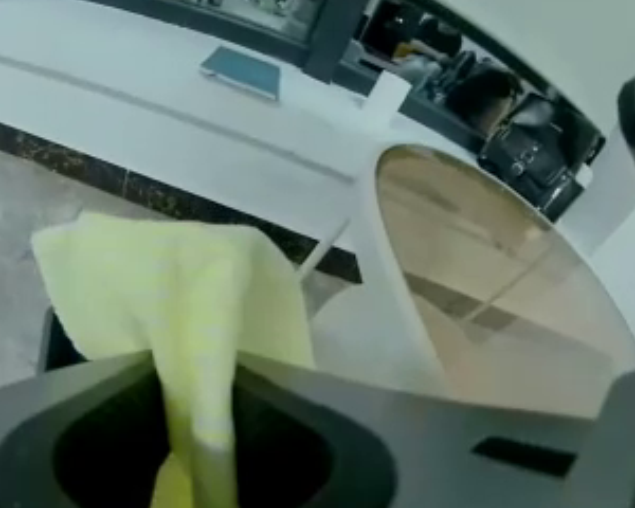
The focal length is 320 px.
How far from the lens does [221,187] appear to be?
0.68m

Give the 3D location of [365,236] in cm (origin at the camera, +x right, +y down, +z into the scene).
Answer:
(3.6, -1.3, 25.7)

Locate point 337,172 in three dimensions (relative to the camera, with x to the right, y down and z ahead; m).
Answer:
(0.045, -0.163, 0.664)

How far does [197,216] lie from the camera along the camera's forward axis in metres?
0.73

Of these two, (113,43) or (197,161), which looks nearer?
(113,43)

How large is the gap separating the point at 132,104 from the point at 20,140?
35.7 cm

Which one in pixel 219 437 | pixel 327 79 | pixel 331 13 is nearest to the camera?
pixel 219 437

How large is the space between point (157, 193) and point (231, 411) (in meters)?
0.70

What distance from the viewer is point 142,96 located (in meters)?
0.49

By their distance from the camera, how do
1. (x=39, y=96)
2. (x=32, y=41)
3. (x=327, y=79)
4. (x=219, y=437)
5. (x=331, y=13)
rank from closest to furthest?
(x=219, y=437) < (x=32, y=41) < (x=39, y=96) < (x=331, y=13) < (x=327, y=79)

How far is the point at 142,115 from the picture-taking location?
52.8cm

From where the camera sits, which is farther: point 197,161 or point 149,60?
point 197,161

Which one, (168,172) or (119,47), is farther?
(168,172)

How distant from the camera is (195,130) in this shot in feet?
1.86

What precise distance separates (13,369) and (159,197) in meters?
0.49

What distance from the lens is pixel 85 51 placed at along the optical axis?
41.3 cm

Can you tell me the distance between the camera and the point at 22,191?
0.51m

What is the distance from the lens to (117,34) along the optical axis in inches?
17.63

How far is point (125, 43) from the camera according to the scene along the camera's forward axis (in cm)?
44.1

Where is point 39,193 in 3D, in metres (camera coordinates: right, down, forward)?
(-0.625, -0.122, 0.534)

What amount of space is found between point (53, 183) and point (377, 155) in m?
0.72

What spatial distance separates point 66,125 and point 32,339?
470mm

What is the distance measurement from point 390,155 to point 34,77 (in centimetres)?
70.4
